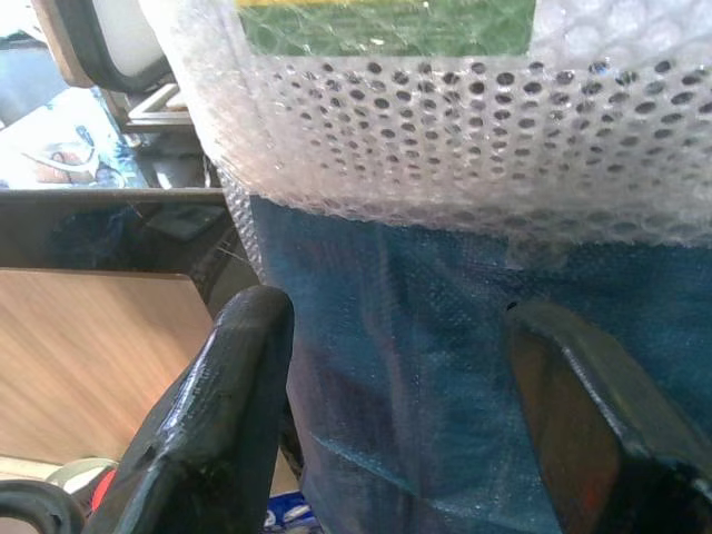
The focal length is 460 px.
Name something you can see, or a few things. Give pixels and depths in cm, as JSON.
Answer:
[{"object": "blue woven wrap", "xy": [446, 335], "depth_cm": 22.5}]

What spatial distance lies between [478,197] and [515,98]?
0.039m

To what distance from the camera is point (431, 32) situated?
4.92 inches

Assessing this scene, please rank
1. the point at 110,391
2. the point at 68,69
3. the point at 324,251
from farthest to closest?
the point at 110,391
the point at 68,69
the point at 324,251

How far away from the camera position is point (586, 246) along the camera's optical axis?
0.547 ft

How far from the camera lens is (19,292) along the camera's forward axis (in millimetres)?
539

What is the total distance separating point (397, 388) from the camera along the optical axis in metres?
0.262

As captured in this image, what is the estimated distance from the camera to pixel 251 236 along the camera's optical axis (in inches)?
10.37

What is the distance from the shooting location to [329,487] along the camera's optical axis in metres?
0.395

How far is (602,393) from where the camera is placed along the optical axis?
0.210 ft

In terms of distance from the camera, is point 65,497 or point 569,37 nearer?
point 569,37

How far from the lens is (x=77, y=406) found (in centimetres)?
73.8

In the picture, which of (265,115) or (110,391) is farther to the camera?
(110,391)

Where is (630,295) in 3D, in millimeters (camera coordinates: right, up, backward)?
(108, -13, -181)

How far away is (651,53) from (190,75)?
5.79 inches

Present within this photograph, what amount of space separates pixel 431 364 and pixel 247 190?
13.0cm

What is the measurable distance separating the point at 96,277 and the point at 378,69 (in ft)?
1.453

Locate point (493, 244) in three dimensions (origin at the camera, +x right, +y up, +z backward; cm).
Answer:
(5.2, 0.7, -17.9)
